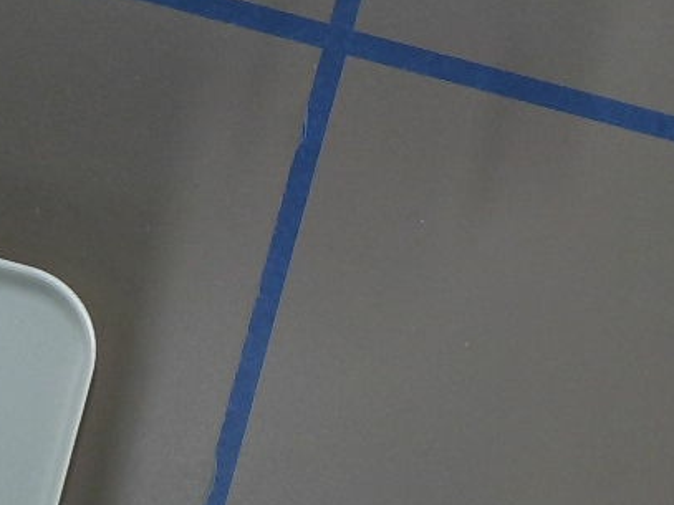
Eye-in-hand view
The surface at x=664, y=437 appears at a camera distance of 0.342 m.
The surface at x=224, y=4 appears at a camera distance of 0.302 m.
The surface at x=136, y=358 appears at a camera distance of 0.313 m.
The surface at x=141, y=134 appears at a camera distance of 0.304 m.
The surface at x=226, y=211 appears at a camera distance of 0.311 m.
